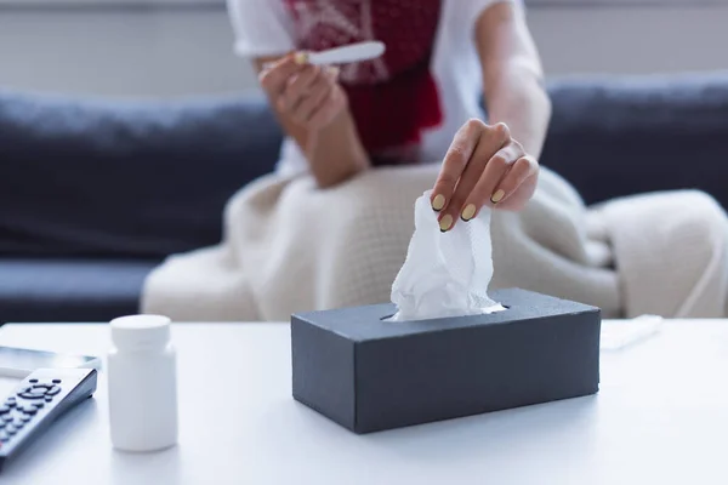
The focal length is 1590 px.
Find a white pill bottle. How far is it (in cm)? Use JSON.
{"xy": [142, 383], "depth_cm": 112.5}
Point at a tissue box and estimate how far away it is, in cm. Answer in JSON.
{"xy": [442, 360], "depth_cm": 117.9}
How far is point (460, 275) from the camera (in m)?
1.234
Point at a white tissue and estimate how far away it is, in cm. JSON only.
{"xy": [444, 268], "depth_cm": 121.9}
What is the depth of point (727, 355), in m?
1.379
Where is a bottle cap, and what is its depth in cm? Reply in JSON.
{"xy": [140, 331], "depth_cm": 111.4}
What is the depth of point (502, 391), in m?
1.212
